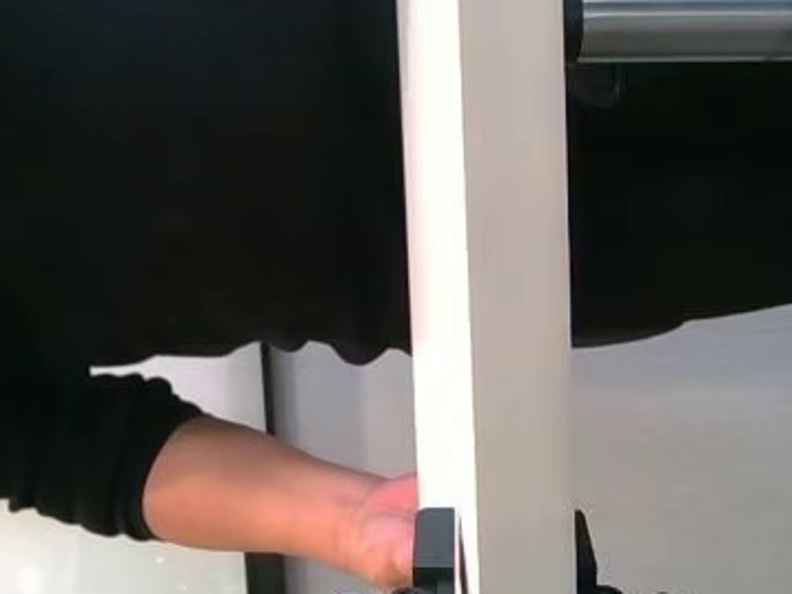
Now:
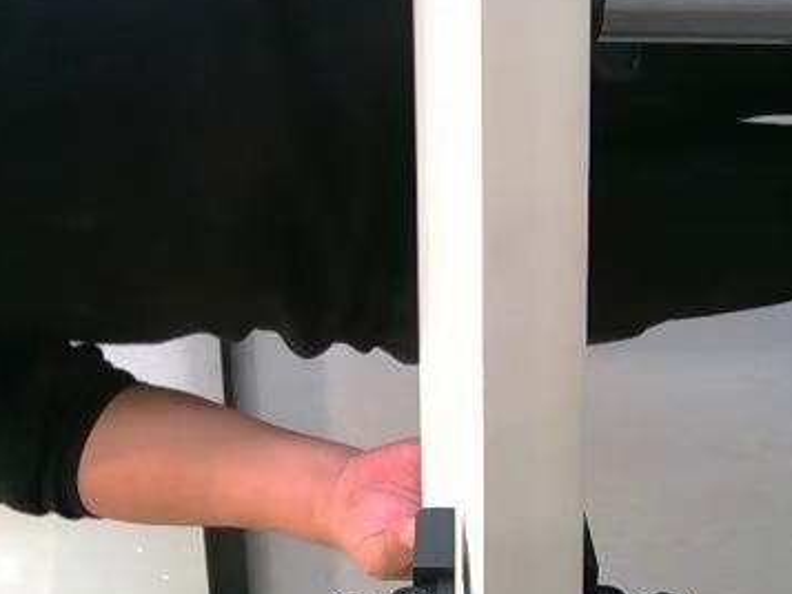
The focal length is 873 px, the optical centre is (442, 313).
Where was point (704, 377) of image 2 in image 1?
[733, 382]
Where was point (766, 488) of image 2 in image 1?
out of view
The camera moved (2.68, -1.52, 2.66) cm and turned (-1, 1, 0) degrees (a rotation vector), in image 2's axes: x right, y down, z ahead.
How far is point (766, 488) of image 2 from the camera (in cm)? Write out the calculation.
Match in image 1: out of view, so can't triangulate
Depth by eye ~ 131.8 cm
